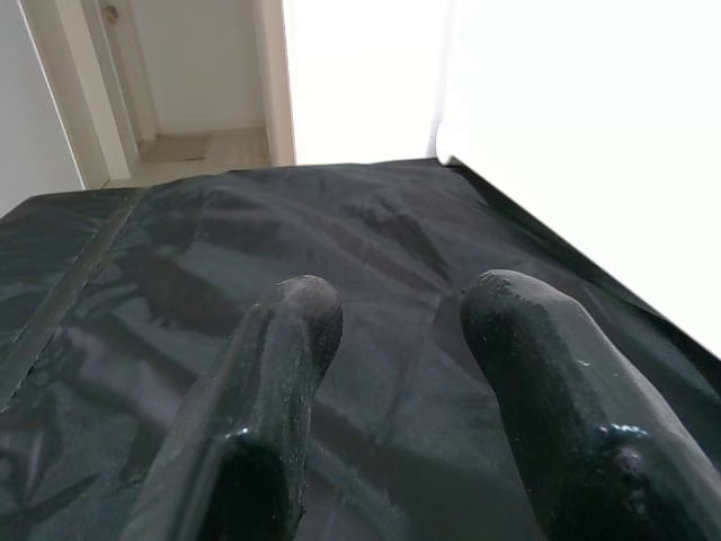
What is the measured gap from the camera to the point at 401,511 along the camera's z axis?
190mm

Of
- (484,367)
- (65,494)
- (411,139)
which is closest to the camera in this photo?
(484,367)

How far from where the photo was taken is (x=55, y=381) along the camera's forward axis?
9.64 inches

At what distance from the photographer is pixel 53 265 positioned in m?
0.354

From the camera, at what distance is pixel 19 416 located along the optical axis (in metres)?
0.225

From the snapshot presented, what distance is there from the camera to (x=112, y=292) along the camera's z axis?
31.8cm

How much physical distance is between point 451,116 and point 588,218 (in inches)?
12.56

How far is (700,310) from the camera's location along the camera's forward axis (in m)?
0.252

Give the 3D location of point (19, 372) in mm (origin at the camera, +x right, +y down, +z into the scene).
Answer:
(-187, 55, 251)

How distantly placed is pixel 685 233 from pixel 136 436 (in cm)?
30.5

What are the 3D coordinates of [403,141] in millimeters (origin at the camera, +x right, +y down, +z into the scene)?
(55, -172, 610)

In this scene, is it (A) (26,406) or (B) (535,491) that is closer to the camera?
(B) (535,491)

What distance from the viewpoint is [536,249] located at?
374 millimetres

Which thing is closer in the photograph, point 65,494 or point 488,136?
point 65,494

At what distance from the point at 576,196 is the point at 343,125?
1.114ft

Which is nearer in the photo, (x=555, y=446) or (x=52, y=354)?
(x=555, y=446)

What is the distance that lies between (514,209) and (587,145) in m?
0.122

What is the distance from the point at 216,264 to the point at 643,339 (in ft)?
0.964

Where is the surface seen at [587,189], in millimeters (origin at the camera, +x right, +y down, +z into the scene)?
(164, -60, 334)

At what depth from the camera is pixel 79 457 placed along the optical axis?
20.6 centimetres

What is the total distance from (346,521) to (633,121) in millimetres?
282

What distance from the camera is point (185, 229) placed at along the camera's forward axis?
0.400 m

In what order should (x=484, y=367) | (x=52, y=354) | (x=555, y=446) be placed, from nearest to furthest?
(x=555, y=446) → (x=484, y=367) → (x=52, y=354)
